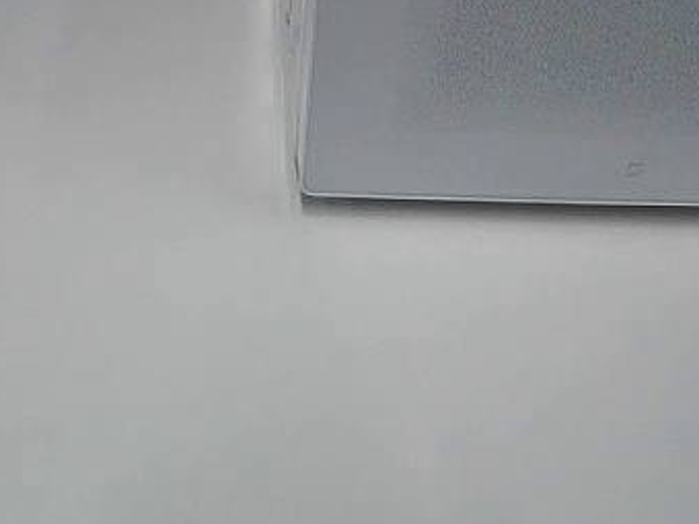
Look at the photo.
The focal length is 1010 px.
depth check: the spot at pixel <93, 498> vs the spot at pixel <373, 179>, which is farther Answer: The spot at pixel <373, 179>
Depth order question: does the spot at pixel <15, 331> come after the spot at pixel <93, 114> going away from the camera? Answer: No
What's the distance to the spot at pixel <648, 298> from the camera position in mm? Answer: 512 millimetres
